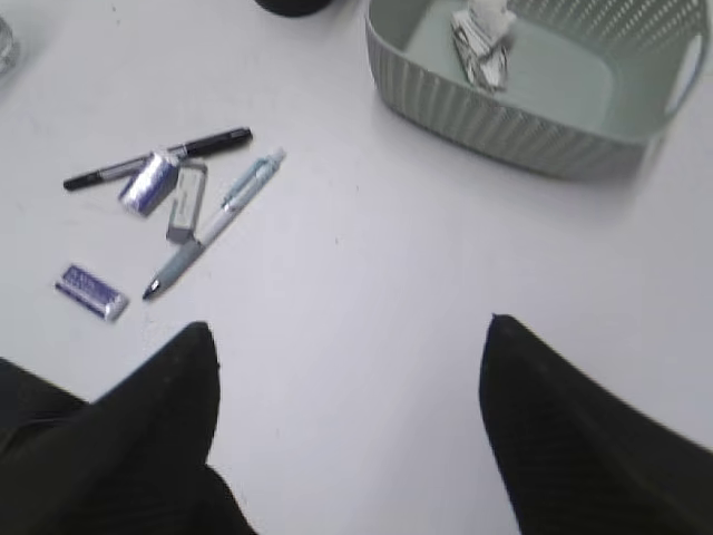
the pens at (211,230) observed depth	38.4 centimetres
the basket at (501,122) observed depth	34.1 centimetres
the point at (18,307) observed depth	37.4 centimetres
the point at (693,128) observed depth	42.4 centimetres
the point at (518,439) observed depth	10.1 centimetres
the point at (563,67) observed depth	43.1 centimetres
